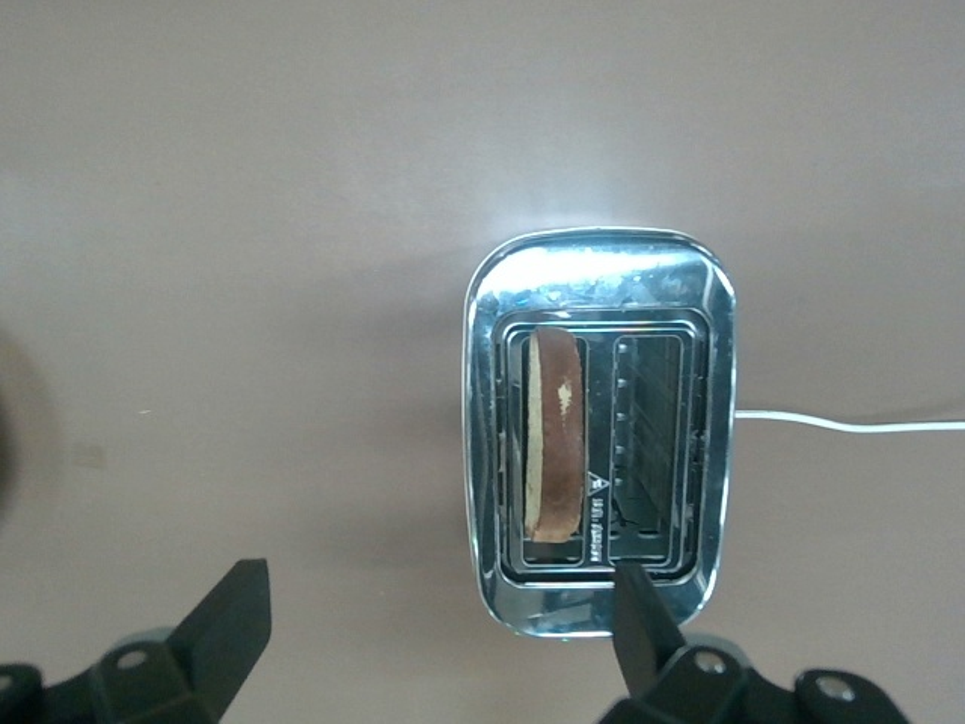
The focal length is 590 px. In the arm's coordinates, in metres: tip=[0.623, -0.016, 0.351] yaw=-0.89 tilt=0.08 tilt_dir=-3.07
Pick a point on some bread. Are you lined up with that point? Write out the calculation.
Bread: at (554, 398)
Where the gripper would land: (478, 413)
Error right in the image ≈ 0.038 m
Error up in the image ≈ 0.025 m
Image right, in the arm's axes = (cos(yaw), sin(yaw)) = (cos(-0.89), sin(-0.89)) = (0.629, -0.777)
Image up, in the arm's axes = (-sin(yaw), cos(yaw)) = (0.777, 0.629)
Move = error right · image right + error up · image up = 0.038 · (0.629, -0.777) + 0.025 · (0.777, 0.629) = (0.043, -0.014) m
New position = tip + move = (0.623, -0.016) + (0.043, -0.014) = (0.666, -0.030) m
Length of the move = √(0.043² + (-0.014)²) = 0.045 m
Lined up (within 0.02 m)? 0.045 ≥ 0.02, so no
